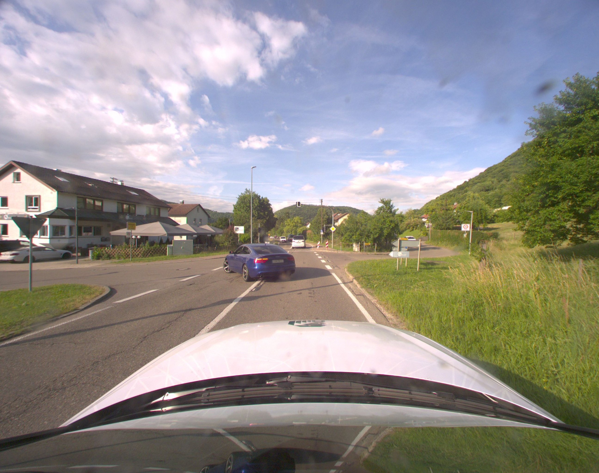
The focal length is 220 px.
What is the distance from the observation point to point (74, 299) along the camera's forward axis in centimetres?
611

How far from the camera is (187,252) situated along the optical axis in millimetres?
22842

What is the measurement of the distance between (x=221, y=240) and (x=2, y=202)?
23537 mm

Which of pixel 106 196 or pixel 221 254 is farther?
pixel 106 196

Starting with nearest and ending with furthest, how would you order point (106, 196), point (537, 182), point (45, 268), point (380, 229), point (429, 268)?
point (537, 182)
point (429, 268)
point (45, 268)
point (380, 229)
point (106, 196)

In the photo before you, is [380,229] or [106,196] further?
[106,196]

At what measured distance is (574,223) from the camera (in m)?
9.88

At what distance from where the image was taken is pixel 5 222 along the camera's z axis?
2487 centimetres

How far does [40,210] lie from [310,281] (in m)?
33.1

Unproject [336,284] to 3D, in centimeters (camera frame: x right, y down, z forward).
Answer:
(109, 160, 738)

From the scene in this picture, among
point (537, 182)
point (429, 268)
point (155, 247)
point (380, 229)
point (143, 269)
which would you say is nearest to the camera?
point (537, 182)

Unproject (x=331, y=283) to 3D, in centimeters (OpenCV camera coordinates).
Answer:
(96, 162, 760)

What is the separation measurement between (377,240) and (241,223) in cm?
3705

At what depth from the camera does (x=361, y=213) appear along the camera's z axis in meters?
28.0

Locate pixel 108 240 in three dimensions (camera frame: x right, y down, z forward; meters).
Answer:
(-25.66, 0.70, 29.46)

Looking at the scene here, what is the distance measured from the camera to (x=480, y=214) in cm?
3896

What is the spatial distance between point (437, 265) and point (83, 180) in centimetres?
4222

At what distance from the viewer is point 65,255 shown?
892 inches

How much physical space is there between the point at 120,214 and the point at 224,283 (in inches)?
1185

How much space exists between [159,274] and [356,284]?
382 inches

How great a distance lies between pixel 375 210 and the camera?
92.8ft

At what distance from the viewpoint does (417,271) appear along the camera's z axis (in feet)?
34.9

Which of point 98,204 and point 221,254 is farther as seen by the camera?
point 98,204
